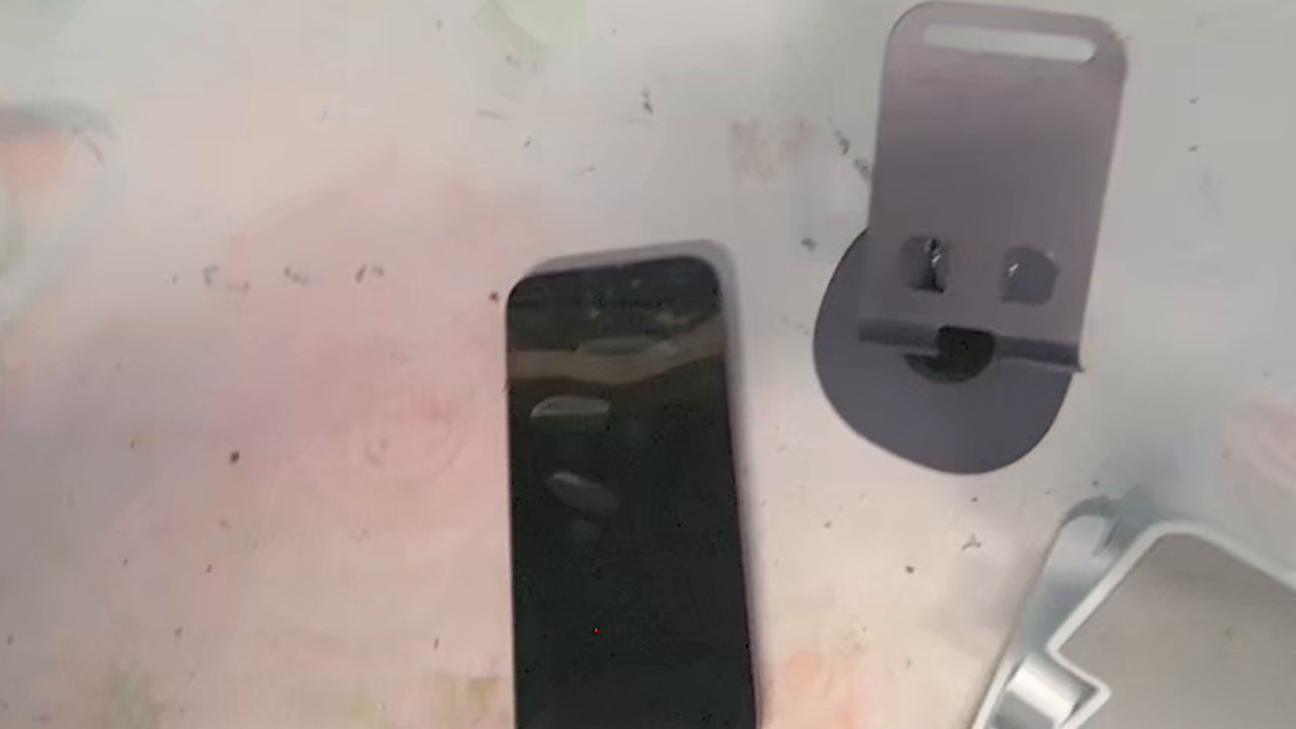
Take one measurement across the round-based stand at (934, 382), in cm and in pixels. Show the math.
Actual size: about 8.0 cm
Opposite edges: (820, 306), (1031, 447)
Apparent size = sqrt((1031 - 820)^2 + (447 - 306)^2) = 254 px
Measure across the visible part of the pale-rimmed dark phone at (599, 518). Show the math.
Actual size: about 7.0 cm
Opposite edges: (511, 525), (738, 508)
Apparent size = sqrt((738 - 511)^2 + (525 - 508)^2) = 228 px
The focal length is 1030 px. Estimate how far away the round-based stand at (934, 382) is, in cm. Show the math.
Distance from the camera = focal length * actual size / apparent size = 1030 * 8.0 / 254 = 32.4 cm
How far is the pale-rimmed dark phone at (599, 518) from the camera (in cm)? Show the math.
Distance from the camera = focal length * actual size / apparent size = 1030 * 7.0 / 228 = 31.6 cm
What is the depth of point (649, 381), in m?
0.327
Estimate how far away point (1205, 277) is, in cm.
34.3
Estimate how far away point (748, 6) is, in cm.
38.6
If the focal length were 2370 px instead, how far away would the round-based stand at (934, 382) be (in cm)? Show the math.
Distance from the camera = focal length * actual size / apparent size = 2370 * 8.0 / 254 = 74.6 cm
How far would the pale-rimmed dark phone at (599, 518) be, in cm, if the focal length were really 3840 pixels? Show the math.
Distance from the camera = focal length * actual size / apparent size = 3840 * 7.0 / 228 = 117.9 cm
